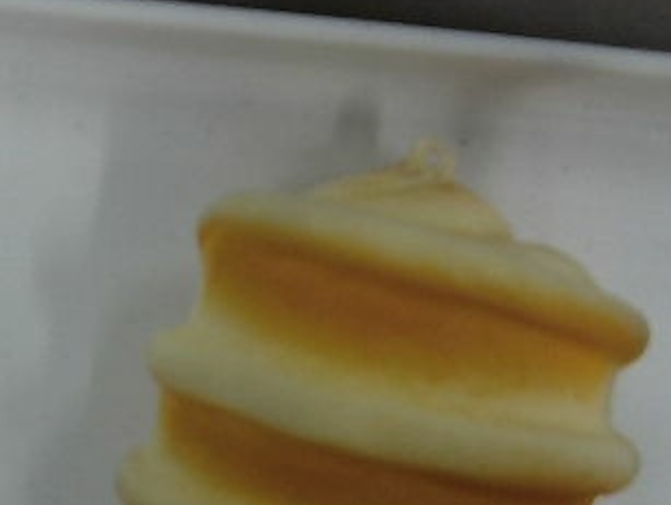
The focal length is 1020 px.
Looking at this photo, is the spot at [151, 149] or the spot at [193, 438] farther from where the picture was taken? the spot at [151, 149]
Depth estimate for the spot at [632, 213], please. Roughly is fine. about 15 centimetres
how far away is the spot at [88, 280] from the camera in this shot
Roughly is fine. about 15 centimetres
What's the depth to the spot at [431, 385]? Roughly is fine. about 11 centimetres
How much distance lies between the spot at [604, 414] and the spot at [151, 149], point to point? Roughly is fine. about 7 centimetres
